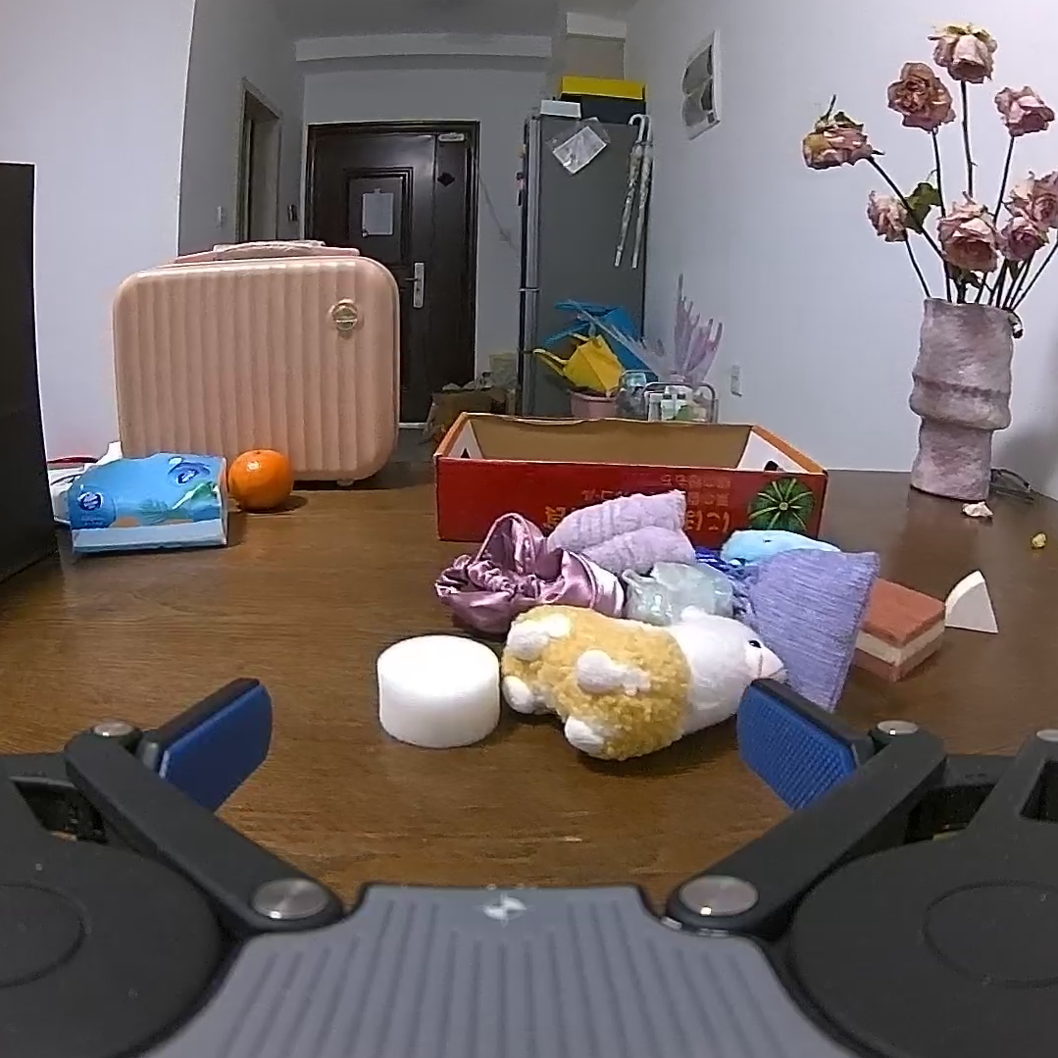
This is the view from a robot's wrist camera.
Depth check: which is nearer the camera, the rolled lilac towel or the white foam puck? the white foam puck
Depth check: which is nearer the camera, the satin scrunchie or the tissue pack? the satin scrunchie
Depth check: which is nearer the camera, the plush toy or the grey fridge? the plush toy
Depth check: which is nearer the camera, the pink case or the table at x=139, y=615? the table
Any idea how wide the white foam puck is? 5.9 cm
